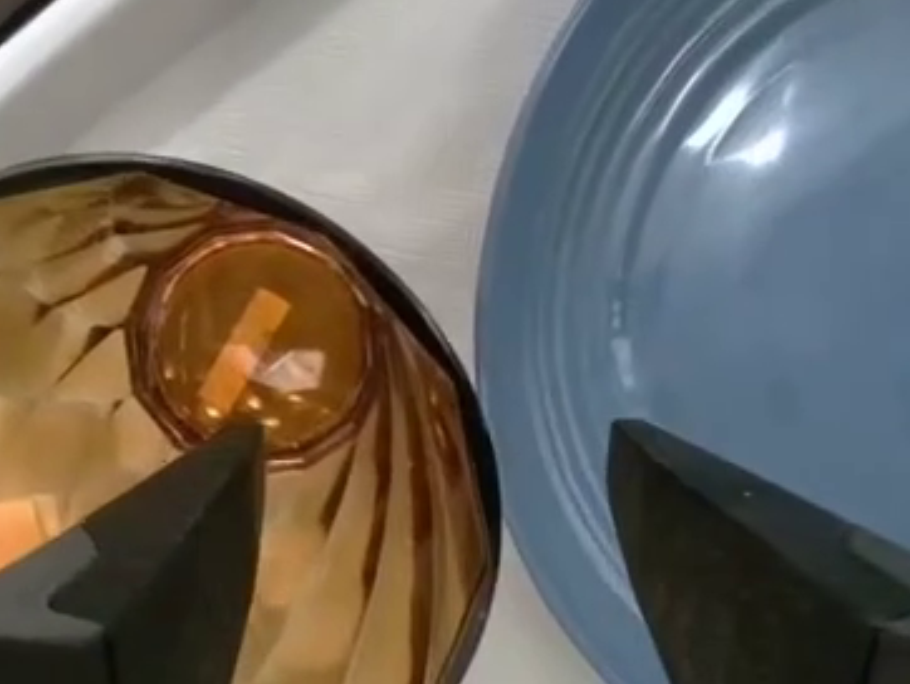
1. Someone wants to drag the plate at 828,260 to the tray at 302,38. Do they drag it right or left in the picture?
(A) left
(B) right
A
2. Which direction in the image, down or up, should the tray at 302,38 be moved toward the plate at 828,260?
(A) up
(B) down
B
